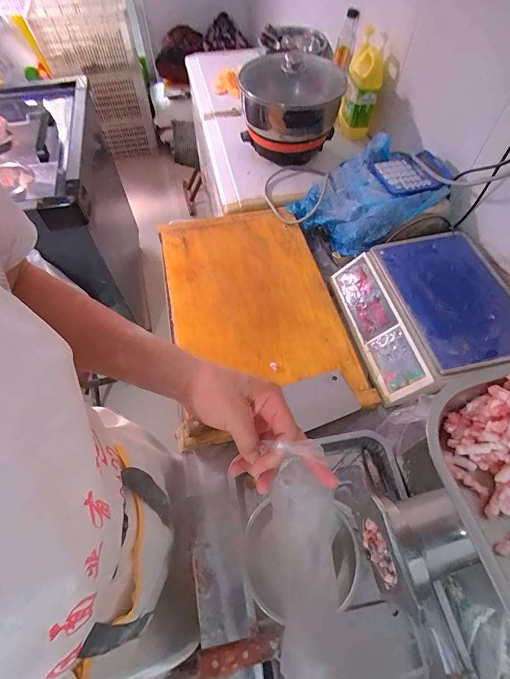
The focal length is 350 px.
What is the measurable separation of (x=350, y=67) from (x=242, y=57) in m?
0.500

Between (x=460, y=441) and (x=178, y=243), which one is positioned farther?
(x=178, y=243)

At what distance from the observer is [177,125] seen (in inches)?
73.76

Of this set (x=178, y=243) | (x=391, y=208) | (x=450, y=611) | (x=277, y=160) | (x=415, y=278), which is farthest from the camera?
(x=277, y=160)

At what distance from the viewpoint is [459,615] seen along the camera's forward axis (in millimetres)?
506

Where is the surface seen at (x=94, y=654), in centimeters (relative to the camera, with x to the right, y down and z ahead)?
(-16.5, 32.2, 35.6)

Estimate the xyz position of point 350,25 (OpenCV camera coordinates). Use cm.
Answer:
(27.9, -91.9, 101.9)

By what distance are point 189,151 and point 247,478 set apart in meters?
1.785

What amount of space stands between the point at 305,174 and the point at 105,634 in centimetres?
103.8

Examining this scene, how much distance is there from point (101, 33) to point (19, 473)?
261.8cm

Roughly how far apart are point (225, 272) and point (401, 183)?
0.452 meters

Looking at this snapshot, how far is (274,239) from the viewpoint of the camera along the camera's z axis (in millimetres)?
878

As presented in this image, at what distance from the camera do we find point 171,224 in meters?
0.912

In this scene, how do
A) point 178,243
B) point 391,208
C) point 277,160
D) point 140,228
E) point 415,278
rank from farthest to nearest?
point 140,228
point 277,160
point 178,243
point 391,208
point 415,278

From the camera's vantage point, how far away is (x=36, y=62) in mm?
1512

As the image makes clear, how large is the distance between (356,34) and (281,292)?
832 millimetres

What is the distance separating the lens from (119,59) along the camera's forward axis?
200.8cm

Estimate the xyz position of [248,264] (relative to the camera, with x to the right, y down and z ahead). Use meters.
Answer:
(-0.017, -0.181, 0.838)

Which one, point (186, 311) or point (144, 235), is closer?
point (186, 311)

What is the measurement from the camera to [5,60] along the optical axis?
146.5cm

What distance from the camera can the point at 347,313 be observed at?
79.5 centimetres

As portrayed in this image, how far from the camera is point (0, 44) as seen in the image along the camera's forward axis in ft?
4.739
